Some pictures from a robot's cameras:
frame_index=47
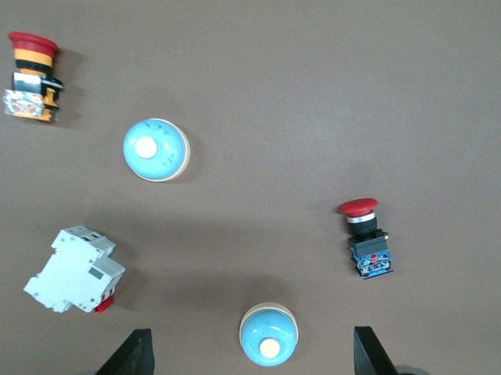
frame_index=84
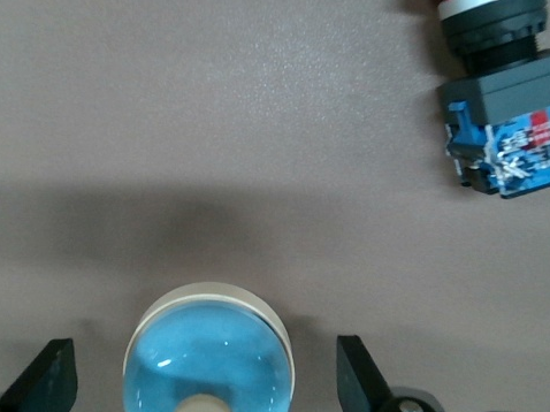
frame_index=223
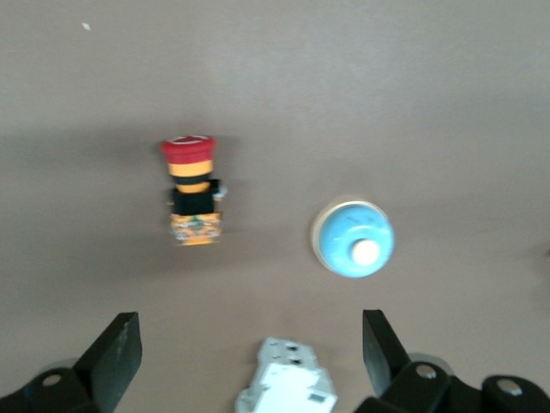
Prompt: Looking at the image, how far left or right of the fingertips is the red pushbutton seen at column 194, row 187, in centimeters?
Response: 4.7 cm to the left.

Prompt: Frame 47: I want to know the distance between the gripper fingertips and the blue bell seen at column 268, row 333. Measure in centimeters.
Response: Approximately 19.0 cm.

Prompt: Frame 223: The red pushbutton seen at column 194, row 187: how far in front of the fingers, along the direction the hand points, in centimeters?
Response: Approximately 11.4 cm.

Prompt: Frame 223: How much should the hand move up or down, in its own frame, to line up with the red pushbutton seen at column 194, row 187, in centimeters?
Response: 4.1 cm up.

